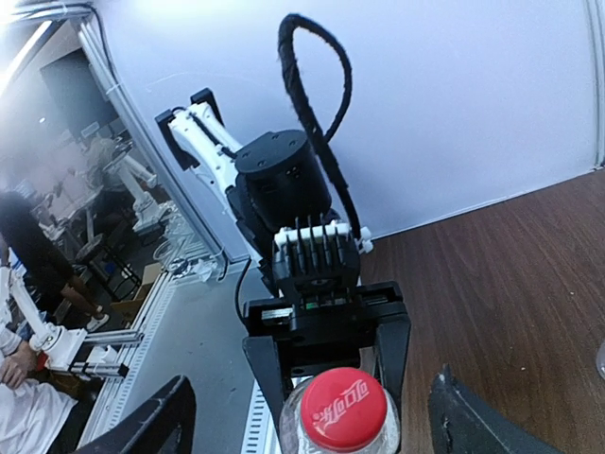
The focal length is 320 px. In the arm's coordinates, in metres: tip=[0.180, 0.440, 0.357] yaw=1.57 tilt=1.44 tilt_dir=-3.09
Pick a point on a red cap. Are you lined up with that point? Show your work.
Red cap: pixel (343, 404)
Where the gripper would land if it went straight down: (315, 400)
Error right in the picture ≈ 0.009 m
Error up in the picture ≈ -0.002 m
Picture right, in the arm's axes = (cos(yaw), sin(yaw)) = (cos(1.57), sin(1.57)) = (0.001, 1.000)
Picture up, in the arm's axes = (-sin(yaw), cos(yaw)) = (-1.000, 0.001)
Move = error right × picture right + error up × picture up = 0.009 × (0.001, 1.000) + (-0.002) × (-1.000, 0.001) = (0.002, 0.009) m
Target = tip + move = (0.180, 0.440) + (0.002, 0.009) = (0.182, 0.449) m
Distance to move = √(0.002² + 0.009²) = 0.009 m
Lined up (within 0.02 m)? 0.009 < 0.02, so yes
